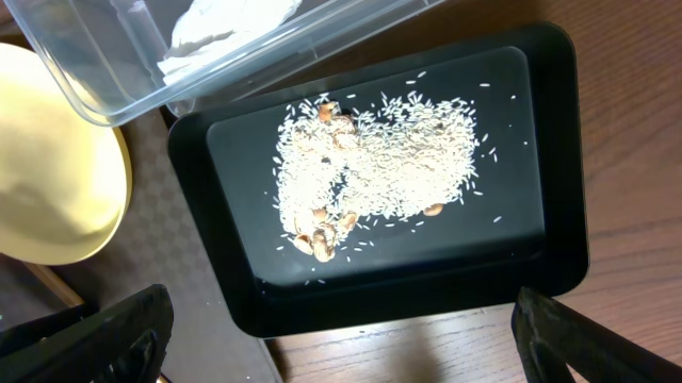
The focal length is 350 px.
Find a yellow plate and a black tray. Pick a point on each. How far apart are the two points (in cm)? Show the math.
Yellow plate: pixel (65, 160), depth ≈ 29.8 cm
Black tray: pixel (455, 266), depth ≈ 29.1 cm
Difference across the image ≈ 34.8 cm
Depth difference = 29.8 − 29.1 = 0.7 cm
Total distance = √(difference across the image² + depth difference²) = √(34.8² + 0.7²) = 34.8 cm
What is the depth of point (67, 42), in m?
0.18
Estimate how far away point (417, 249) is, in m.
0.29
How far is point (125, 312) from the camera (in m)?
0.08
